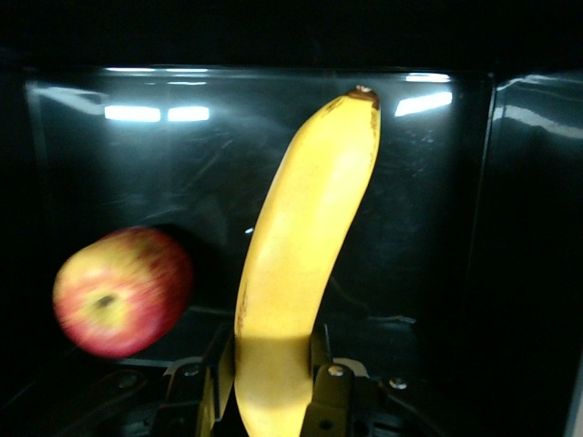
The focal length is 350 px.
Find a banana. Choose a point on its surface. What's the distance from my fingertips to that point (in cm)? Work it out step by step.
Where the fingertips would meet: pixel (272, 355), depth ≈ 16.4 cm
Banana: pixel (321, 181), depth ≈ 12.1 cm
Forward = object depth - fingertip depth = 12.1 - 16.4 = -4.3 cm
Right of the fingertips ≈ 1.9 cm
Down from the fingertips ≈ -7.6 cm
Distance = sqrt(forward^2 + right^2 + down^2) = sqrt((-4.3)^2 + 1.9^2 + (-7.6)^2) = 8.9 cm
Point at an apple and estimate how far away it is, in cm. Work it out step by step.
Position in the image: (122, 291)
Edge pixels: (97, 241), (152, 343)
Apparent size = sqrt((152 - 97)^2 + (343 - 241)^2) = 116 px
True size ≈ 6.5 cm
Distance = focal length * true size / apparent size = 350 * 6.5 / 116 = 19.6 cm
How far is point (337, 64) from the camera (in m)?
0.199
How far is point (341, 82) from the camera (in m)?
0.211
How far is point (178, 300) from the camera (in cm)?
20.5
